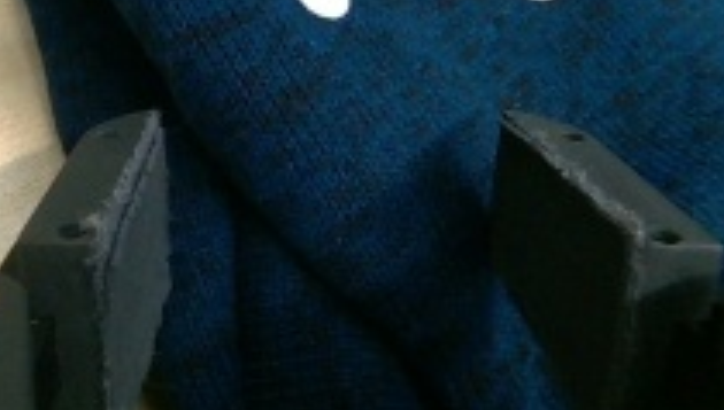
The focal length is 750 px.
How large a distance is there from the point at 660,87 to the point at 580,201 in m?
0.08

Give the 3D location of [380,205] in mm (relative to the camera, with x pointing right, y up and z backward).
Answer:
(2, 0, -108)

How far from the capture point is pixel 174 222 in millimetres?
95

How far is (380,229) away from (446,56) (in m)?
0.03

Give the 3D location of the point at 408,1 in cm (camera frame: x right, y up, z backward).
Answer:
(0.8, 3.4, -12.3)

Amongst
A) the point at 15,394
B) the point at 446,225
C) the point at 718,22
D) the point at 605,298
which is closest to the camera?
the point at 15,394

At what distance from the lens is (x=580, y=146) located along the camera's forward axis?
0.298ft

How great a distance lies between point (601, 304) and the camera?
7.8 centimetres

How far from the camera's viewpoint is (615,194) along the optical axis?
0.08 metres

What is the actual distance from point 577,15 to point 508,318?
0.235 feet

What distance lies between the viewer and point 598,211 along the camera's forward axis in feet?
0.26

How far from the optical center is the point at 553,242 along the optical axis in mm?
87

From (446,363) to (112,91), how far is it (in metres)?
0.06

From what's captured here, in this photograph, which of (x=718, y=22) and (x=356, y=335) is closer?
(x=356, y=335)

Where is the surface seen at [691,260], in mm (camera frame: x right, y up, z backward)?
(30, -5, -73)

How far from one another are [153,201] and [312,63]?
35mm

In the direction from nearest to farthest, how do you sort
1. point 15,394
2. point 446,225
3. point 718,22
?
point 15,394, point 446,225, point 718,22

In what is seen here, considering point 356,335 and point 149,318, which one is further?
point 356,335

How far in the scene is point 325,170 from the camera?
0.343 feet

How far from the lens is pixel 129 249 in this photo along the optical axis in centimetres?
7.4

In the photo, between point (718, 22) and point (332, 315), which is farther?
point (718, 22)

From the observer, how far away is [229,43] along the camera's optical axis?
3.98 inches

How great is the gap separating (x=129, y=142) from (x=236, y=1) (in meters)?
0.03
